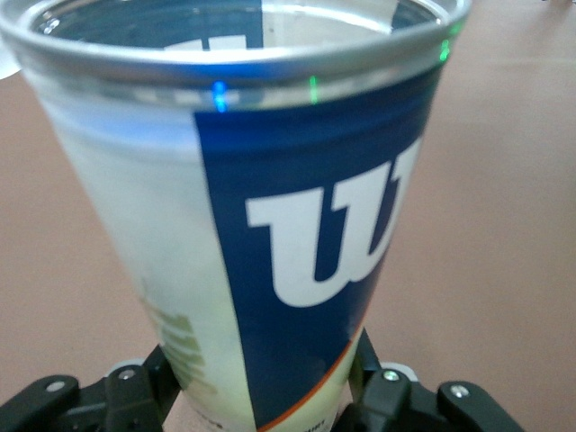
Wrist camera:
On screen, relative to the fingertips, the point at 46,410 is lower.
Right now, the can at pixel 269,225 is 13 cm from the gripper tips.
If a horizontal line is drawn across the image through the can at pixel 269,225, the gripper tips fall below it.
